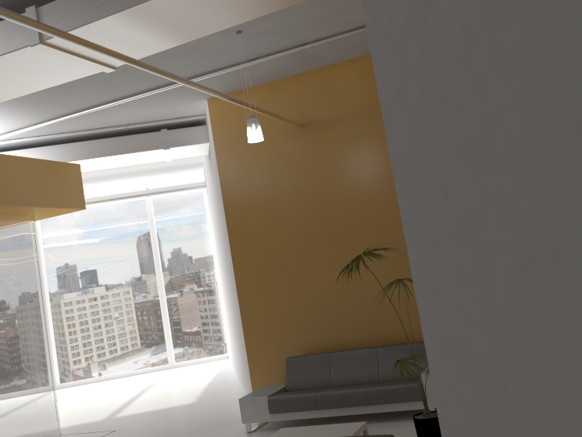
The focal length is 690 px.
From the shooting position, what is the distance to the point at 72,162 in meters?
10.9

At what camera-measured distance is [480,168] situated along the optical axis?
1303 millimetres

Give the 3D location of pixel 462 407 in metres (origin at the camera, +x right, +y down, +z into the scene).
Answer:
(0.39, 0.43, 1.61)

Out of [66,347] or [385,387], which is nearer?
[385,387]

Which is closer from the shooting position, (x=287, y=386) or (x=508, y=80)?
(x=508, y=80)

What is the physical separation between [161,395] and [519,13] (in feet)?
41.7

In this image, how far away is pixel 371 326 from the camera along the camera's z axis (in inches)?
356

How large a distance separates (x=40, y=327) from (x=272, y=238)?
139 inches

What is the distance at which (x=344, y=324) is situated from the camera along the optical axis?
9.18 m

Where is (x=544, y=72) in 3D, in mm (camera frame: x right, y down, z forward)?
(379, -218, 1030)

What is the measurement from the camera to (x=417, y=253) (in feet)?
5.72

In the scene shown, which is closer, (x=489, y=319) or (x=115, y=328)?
(x=489, y=319)

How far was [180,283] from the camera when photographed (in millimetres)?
17623

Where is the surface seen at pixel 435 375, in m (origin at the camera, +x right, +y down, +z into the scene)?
(0.36, 0.39, 1.76)

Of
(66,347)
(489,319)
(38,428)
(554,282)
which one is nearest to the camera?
(554,282)

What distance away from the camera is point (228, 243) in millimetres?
10047

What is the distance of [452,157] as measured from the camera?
1.43 metres

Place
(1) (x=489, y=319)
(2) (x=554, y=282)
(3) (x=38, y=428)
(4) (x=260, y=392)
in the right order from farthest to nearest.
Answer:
(3) (x=38, y=428)
(4) (x=260, y=392)
(1) (x=489, y=319)
(2) (x=554, y=282)

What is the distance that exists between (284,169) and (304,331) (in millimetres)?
2213

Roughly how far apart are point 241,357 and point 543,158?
10.7 meters

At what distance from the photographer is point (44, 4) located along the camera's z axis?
6.03 metres

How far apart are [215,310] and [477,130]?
54.9ft

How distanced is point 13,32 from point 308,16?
307 cm
